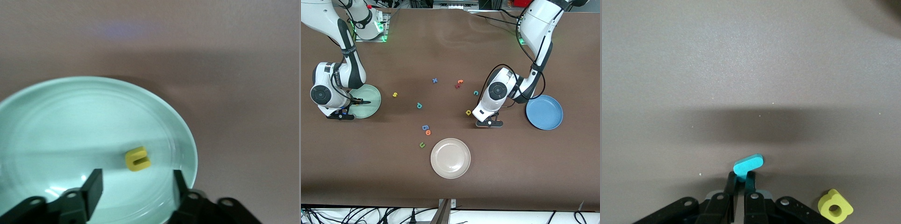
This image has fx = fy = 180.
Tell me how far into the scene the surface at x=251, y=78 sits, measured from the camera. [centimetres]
18 cm
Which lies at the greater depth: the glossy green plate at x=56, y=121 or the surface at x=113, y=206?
the surface at x=113, y=206
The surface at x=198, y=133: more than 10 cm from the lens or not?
yes
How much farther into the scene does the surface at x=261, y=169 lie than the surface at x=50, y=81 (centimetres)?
11 cm
